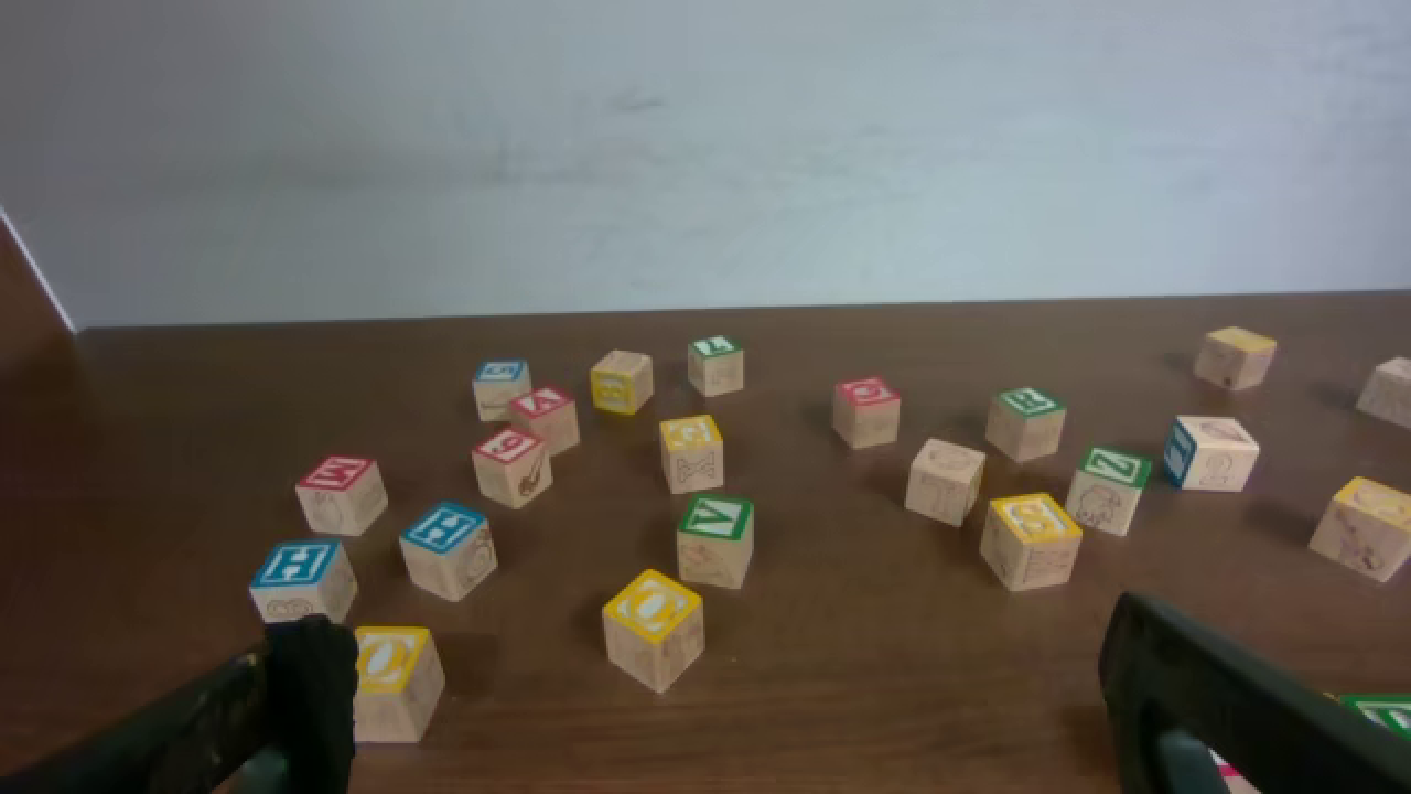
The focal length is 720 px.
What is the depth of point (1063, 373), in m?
0.513
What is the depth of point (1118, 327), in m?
0.574
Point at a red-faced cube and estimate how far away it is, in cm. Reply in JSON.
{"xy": [512, 455], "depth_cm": 39.5}
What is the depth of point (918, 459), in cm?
37.6
